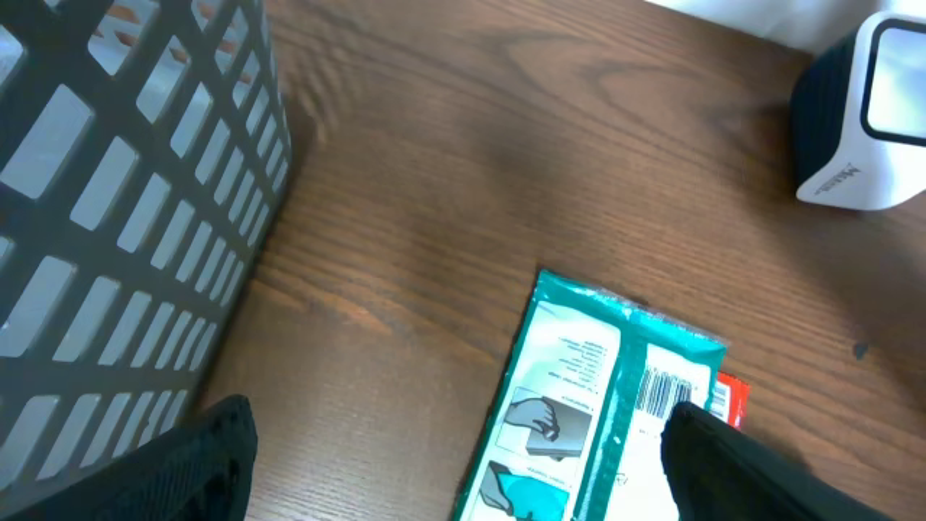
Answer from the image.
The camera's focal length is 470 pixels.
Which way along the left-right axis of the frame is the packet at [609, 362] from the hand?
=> right
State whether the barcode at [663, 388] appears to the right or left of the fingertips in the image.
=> right
